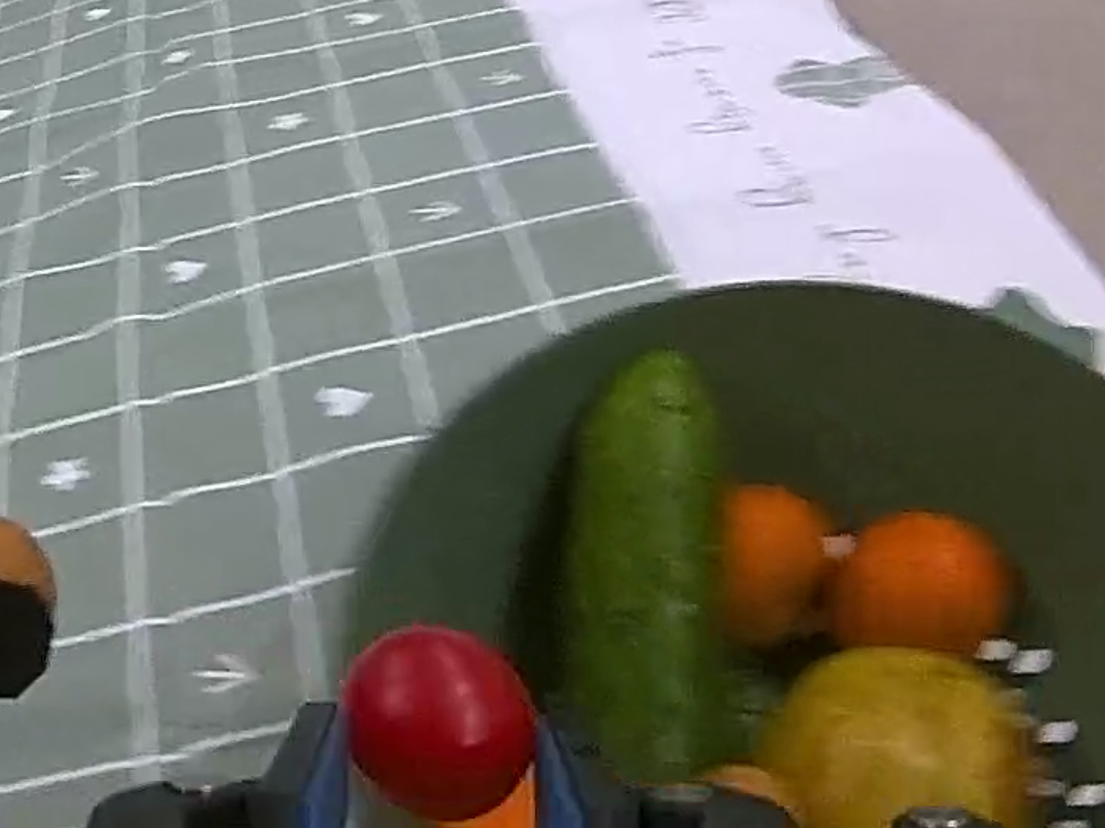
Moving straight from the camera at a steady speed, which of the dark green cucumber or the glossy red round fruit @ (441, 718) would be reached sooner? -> The glossy red round fruit.
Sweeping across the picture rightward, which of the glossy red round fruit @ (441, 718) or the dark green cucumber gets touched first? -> The glossy red round fruit.
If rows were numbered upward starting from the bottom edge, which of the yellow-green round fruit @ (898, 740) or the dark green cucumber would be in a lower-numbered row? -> The yellow-green round fruit.
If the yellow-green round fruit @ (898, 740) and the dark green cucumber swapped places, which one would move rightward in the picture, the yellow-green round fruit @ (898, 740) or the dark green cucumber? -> The dark green cucumber.
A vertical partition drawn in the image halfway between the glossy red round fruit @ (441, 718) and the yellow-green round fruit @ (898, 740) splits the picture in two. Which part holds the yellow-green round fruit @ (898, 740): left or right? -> Right.
